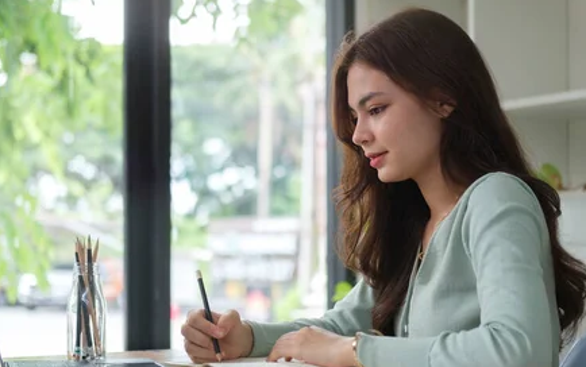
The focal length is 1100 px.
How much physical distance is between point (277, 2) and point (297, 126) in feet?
5.75

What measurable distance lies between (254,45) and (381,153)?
213cm

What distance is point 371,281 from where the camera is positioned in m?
2.07

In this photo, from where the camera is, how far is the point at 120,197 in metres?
2.94

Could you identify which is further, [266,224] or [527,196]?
[266,224]

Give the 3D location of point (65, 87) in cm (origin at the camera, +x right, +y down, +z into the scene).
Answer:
(-59, -25, 284)

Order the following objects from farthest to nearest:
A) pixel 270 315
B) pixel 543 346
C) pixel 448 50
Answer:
pixel 270 315 → pixel 448 50 → pixel 543 346

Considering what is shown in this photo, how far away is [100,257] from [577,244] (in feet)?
4.27

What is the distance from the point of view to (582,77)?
3.10 meters

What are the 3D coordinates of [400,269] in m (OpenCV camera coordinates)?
(0.20, 0.16, 2.06)

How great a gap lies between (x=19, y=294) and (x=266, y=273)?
2.44 metres

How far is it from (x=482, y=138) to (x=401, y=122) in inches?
5.5

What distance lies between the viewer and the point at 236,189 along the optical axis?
15.9 ft

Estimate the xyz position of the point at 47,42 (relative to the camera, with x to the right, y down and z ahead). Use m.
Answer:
(-0.62, -0.36, 2.78)

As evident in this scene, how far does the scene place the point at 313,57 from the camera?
15.6 ft

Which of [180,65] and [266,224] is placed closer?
[180,65]

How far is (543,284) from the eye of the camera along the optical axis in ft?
5.03

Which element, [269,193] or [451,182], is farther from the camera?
[269,193]

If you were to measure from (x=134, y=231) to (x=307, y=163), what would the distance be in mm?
2455

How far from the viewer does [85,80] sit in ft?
9.41

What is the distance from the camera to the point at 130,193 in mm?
2892

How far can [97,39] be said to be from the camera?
9.47ft

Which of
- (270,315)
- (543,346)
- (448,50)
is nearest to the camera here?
(543,346)
